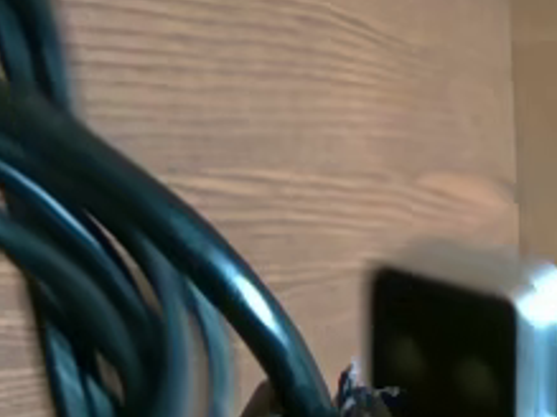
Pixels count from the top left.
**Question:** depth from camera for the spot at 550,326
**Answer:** Approximately 17.1 cm.

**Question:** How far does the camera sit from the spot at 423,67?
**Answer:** The spot at 423,67 sits about 71.9 cm away.

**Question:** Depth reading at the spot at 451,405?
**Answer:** Maybe 18.4 cm.

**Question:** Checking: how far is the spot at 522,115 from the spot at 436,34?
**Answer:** They're about 21.6 cm apart.

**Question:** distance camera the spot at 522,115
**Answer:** Somewhere near 90.4 cm.

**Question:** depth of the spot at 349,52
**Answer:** Close to 61.8 cm.

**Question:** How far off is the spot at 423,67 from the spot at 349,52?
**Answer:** About 12.6 cm apart.

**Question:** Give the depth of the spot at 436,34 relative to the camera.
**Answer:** Estimated at 74.0 cm.

